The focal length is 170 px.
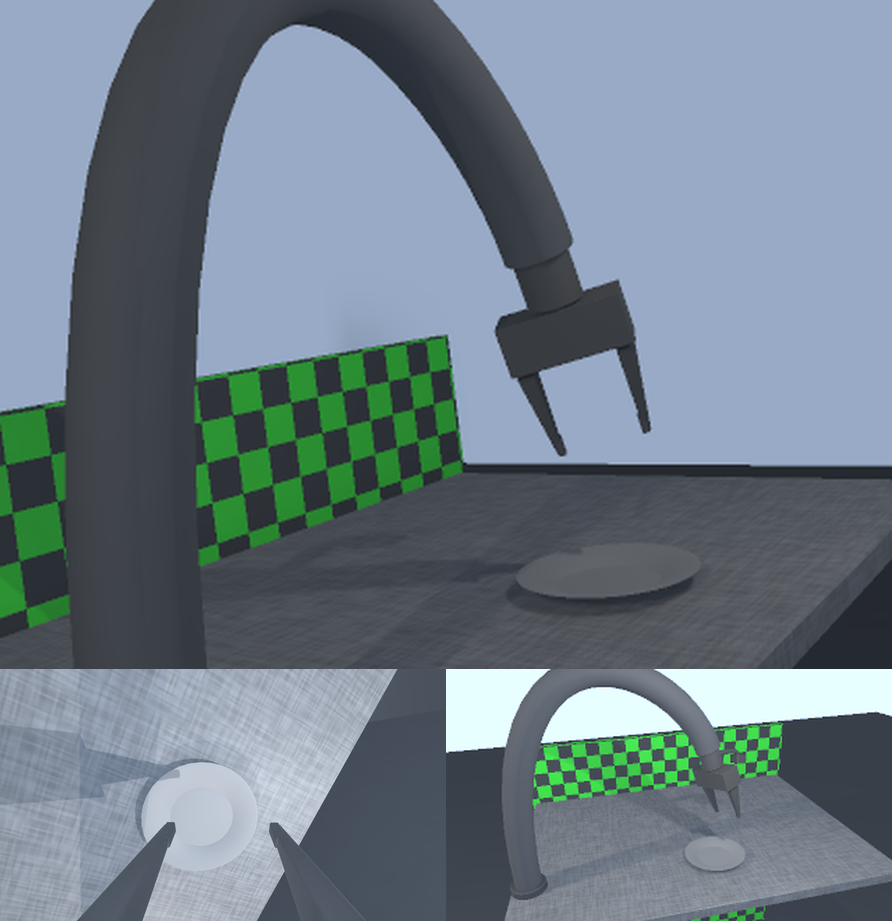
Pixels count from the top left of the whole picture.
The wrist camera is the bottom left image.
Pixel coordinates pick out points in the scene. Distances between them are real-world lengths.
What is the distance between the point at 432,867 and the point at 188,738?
0.575m

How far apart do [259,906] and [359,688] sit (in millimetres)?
419

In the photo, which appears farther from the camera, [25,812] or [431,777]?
[431,777]

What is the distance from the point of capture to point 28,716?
0.655 ft

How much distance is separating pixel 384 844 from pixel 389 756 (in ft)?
0.917

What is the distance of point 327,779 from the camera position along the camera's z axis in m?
0.296

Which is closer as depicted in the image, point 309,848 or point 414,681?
point 309,848

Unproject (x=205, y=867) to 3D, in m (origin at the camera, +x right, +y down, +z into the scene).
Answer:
(-0.028, 0.118, 0.273)

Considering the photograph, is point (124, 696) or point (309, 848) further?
point (309, 848)

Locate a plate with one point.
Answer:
(201, 815)

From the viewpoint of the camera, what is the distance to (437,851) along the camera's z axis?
375 mm

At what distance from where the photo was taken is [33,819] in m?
0.225

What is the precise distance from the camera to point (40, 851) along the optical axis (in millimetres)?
236

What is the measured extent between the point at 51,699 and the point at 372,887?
742mm

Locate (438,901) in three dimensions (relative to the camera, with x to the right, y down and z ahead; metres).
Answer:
(0.440, 0.219, 0.348)

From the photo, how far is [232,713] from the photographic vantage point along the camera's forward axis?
0.791 feet

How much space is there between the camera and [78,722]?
21.0 centimetres

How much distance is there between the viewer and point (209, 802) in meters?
0.261
